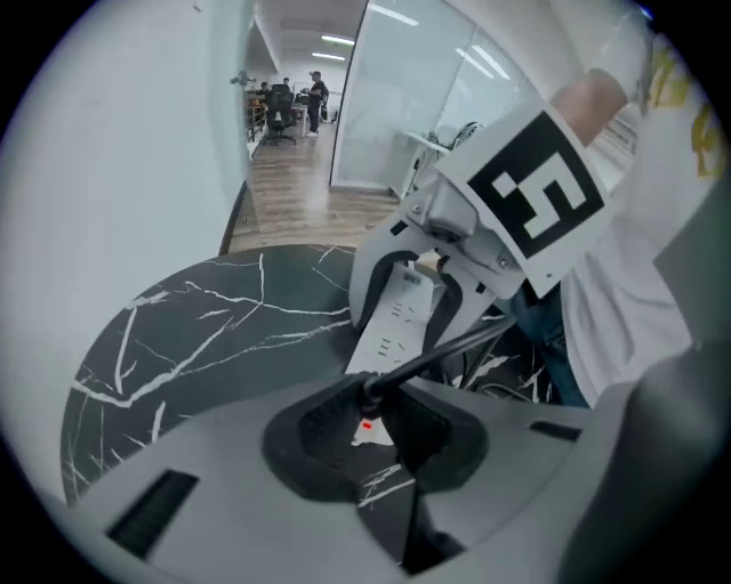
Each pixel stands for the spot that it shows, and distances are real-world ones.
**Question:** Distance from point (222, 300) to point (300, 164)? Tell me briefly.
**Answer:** About 264.7 centimetres apart.

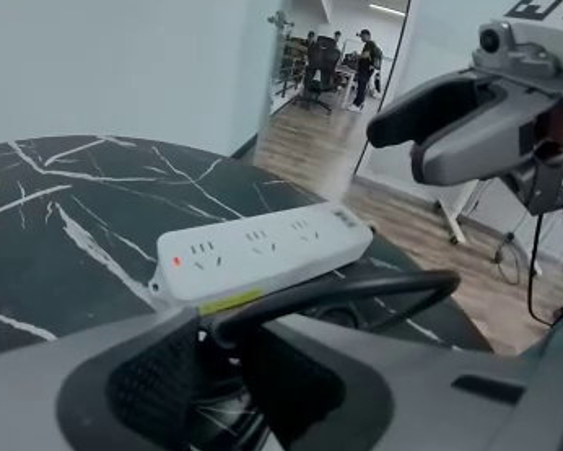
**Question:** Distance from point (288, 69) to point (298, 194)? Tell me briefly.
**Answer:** About 383.3 centimetres apart.

